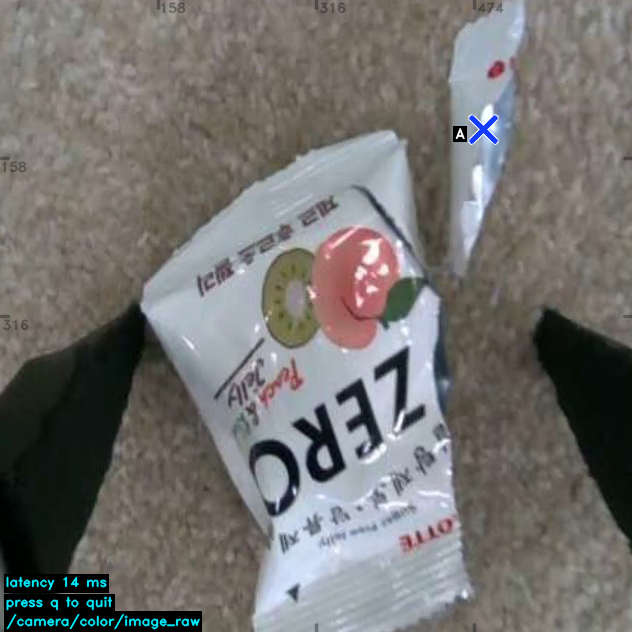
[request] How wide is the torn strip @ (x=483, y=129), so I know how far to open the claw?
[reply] Around 1.3 centimeters.
